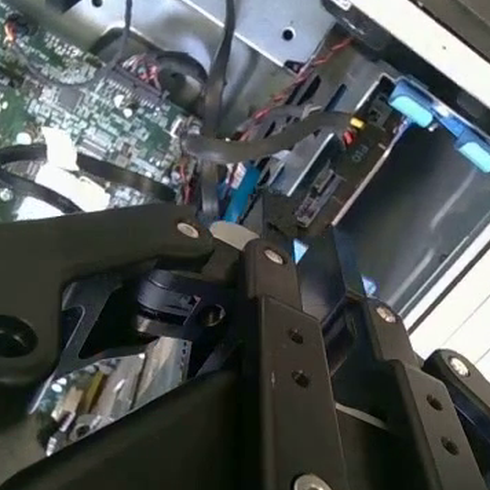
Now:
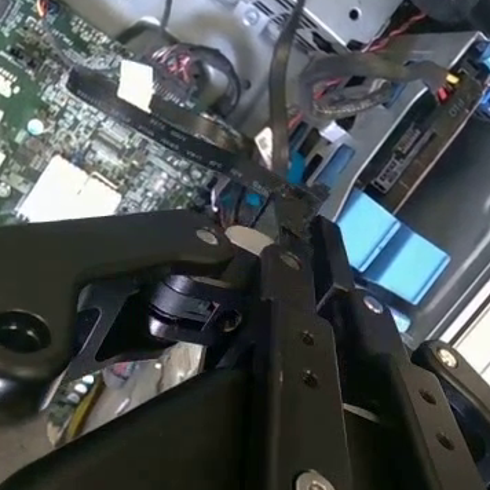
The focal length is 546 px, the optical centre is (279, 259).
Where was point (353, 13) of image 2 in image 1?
[286, 33]
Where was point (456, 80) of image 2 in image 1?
[360, 124]
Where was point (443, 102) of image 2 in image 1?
[348, 147]
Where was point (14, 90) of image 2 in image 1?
[3, 105]
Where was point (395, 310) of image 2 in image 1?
hidden
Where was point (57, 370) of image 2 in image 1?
on the gripper
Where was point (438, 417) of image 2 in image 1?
on the gripper
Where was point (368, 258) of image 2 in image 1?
hidden
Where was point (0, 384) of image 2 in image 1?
on the gripper
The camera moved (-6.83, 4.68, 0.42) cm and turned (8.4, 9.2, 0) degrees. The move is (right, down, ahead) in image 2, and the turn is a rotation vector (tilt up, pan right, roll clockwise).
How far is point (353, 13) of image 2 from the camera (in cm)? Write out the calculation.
Match in image 1: (286, 33)
Lens distortion: small
Corrected for the turn = (286, 33) rotated by (-8.4, -9.2, 0) degrees = (199, 120)
Shift in x = 199 - 353 = -154 px
Pixels from centre = 199 - 279 = -80 px
Depth = (focal length × move right - pixels from centre × move ahead) / shift = (546 × (-6.83) - (-80) × 0.42) / (-154) = (-3729.18 - (-33.6)) / (-154) = -3695.58 / (-154) = 24.0 cm
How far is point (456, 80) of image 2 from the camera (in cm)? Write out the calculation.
Match in image 1: (360, 124)
Lens distortion: small
Corrected for the turn = (360, 124) rotated by (-8.4, -9.2, 0) degrees = (271, 208)
Shift in x = 271 - 456 = -185 px
Pixels from centre = 271 - 279 = -8 px
Depth = (focal length × move right - pixels from centre × move ahead) / shift = (546 × (-6.83) - (-8) × 0.42) / (-185) = (-3729.18 - (-3.36)) / (-185) = -3725.82 / (-185) = 20.1 cm
